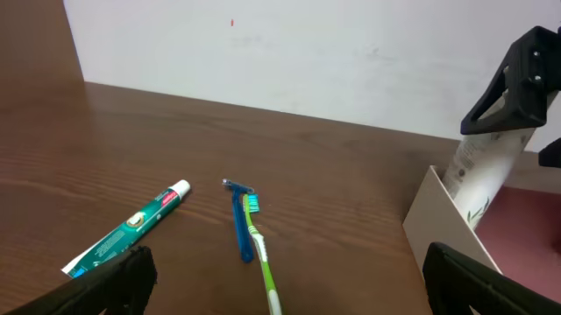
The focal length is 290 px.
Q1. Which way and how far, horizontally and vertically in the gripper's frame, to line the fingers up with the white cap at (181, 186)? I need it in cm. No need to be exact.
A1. 12 cm to the left; 11 cm down.

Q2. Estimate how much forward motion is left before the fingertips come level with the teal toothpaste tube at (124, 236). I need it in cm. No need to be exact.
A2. 15 cm.

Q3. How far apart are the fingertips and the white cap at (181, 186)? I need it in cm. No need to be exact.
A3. 28 cm.

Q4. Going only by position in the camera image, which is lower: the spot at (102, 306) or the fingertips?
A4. The spot at (102, 306).

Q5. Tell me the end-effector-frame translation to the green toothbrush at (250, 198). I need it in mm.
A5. 40 mm to the left; 131 mm down; 229 mm forward.

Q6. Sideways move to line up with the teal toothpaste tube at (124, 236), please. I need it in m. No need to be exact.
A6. 0.16 m to the left.

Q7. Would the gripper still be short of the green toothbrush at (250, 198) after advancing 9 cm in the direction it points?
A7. Yes.

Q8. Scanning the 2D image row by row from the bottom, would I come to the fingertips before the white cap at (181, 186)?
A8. Yes.

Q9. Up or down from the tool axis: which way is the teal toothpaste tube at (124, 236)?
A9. Down.

